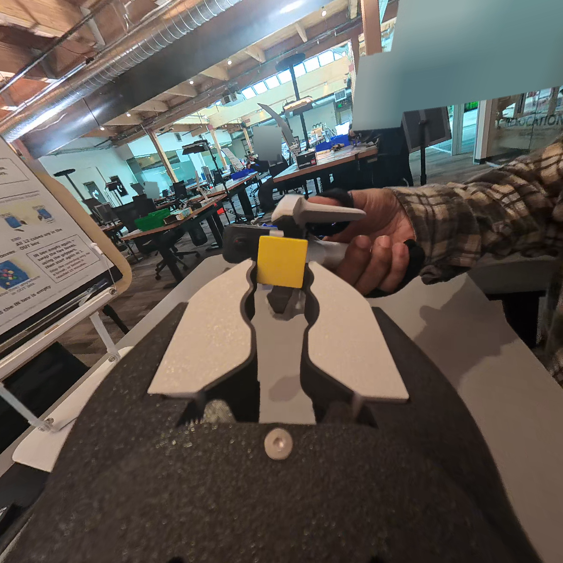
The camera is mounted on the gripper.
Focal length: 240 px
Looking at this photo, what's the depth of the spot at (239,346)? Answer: 76 mm
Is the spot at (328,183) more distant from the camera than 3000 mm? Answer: No
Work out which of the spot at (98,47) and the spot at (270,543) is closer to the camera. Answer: The spot at (270,543)
